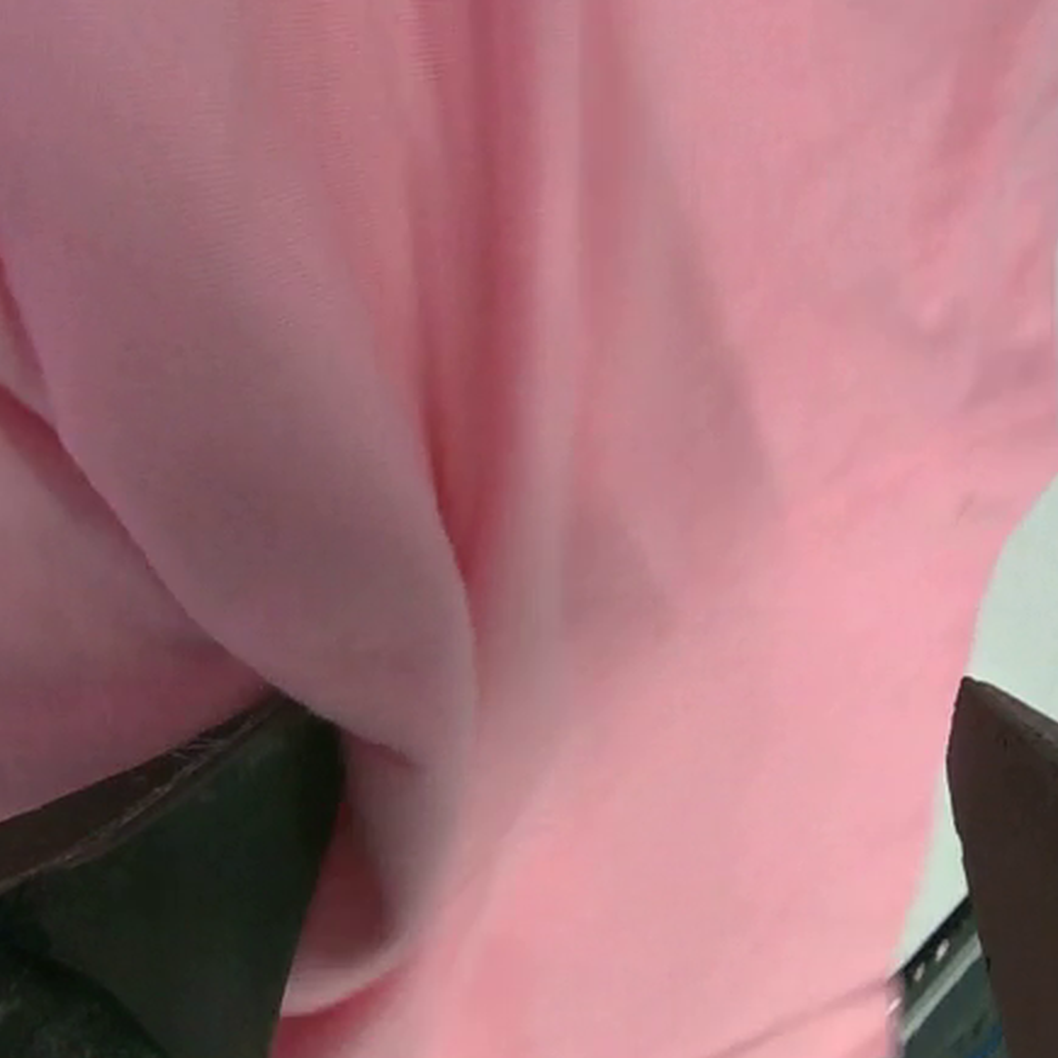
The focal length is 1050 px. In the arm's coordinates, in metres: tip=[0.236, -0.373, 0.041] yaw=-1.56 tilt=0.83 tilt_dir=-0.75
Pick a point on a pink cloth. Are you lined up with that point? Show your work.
Pink cloth: pixel (407, 351)
Where the gripper would land if lowered straight down: (554, 650)
Gap right in the image ≈ -0.023 m
Gap up in the image ≈ 0.048 m
Image right, in the arm's axes = (cos(yaw), sin(yaw)) = (cos(-1.56), sin(-1.56)) = (0.011, -1.000)
Image up, in the arm's axes = (-sin(yaw), cos(yaw)) = (1.000, 0.011)
Move = gap right × image right + gap up × image up = -0.023 × (0.011, -1.000) + 0.048 × (1.000, 0.011) = (0.048, 0.024) m
Goal = tip + move = (0.236, -0.373) + (0.048, 0.024) = (0.284, -0.349) m
Distance to move = √(0.048² + 0.024²) = 0.054 m
Lined up (within 0.02 m)? 0.054 ≥ 0.02, so no
